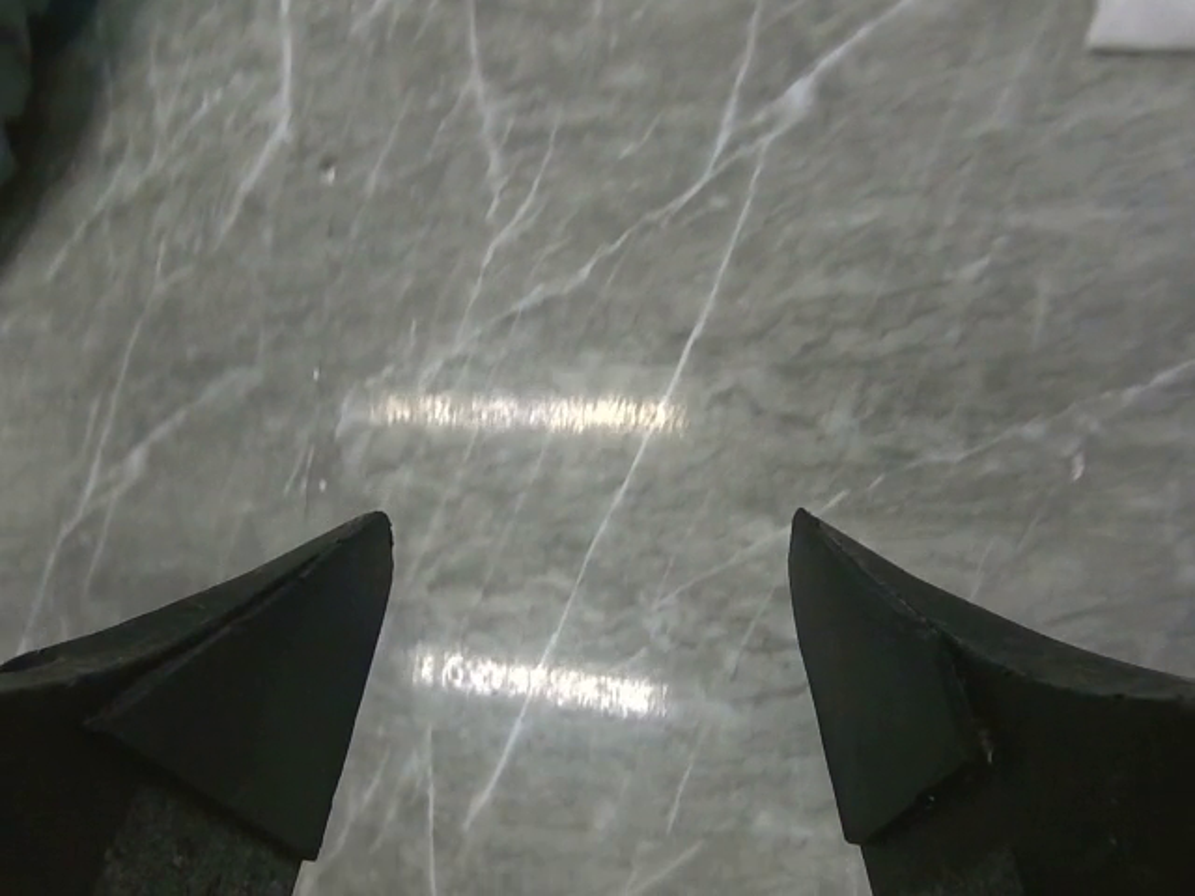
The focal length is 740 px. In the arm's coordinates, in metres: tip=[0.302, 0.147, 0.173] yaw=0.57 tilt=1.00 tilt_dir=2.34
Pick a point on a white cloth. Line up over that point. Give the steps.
White cloth: at (1126, 27)
Spot straight below the gripper: (720, 524)
Error right in the image ≈ 0.158 m
Error up in the image ≈ 0.190 m
Image right, in the arm's axes = (cos(yaw), sin(yaw)) = (cos(0.57), sin(0.57)) = (0.842, 0.540)
Image up, in the arm's axes = (-sin(yaw), cos(yaw)) = (-0.540, 0.842)
Move = error right · image right + error up · image up = 0.158 · (0.842, 0.540) + 0.190 · (-0.540, 0.842) = (0.030, 0.245) m
Goal = tip + move = (0.302, 0.147) + (0.030, 0.245) = (0.332, 0.392) m
Length of the move = √(0.030² + 0.245²) = 0.247 m
Already lined up (within 0.02 m)? 0.247 ≥ 0.02, so no
